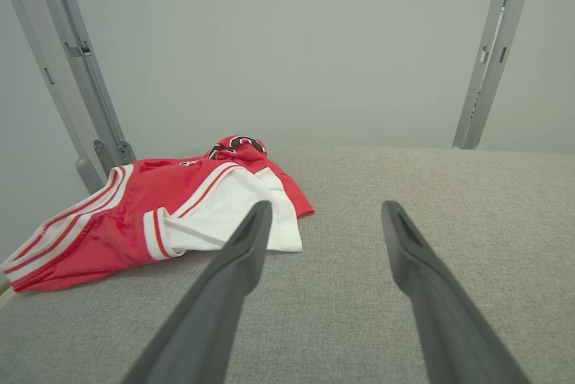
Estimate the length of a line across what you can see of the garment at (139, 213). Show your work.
Physical size ≈ 27.6 cm
Opposite edges: (36, 230), (298, 188)
Size in the image = √((298 - 36)² + (230 - 188)²) = 265 px
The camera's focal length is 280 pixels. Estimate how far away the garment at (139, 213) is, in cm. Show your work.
Depth = focal length × physical size / size in the image = 280 × 27.6 / 265 = 29.2 cm
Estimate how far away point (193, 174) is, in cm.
30.3
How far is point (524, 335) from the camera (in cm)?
19.2
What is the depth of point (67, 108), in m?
0.65
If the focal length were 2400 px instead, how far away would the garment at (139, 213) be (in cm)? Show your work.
Depth = focal length × physical size / size in the image = 2400 × 27.6 / 265 = 250.0 cm
